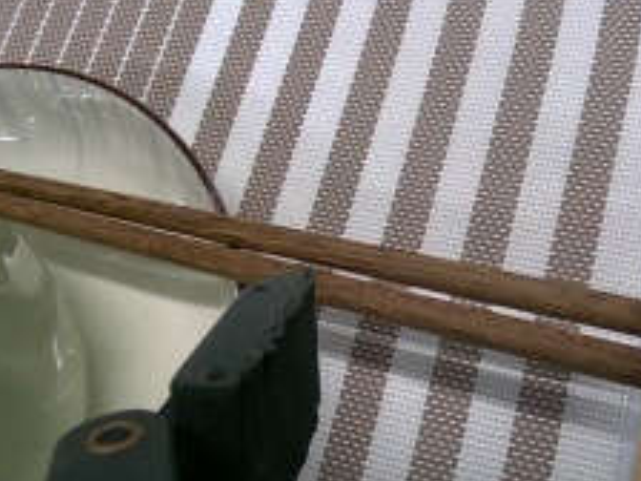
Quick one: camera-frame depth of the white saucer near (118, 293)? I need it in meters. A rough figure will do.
The depth is 0.19m.
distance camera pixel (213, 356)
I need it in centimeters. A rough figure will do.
Roughly 7cm.
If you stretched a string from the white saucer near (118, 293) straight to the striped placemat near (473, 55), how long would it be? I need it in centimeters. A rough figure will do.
Approximately 12cm.
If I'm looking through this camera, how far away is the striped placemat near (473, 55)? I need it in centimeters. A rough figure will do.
Maybe 18cm.
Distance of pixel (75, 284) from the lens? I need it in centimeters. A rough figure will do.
19cm or so.
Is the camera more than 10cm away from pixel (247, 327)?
No.
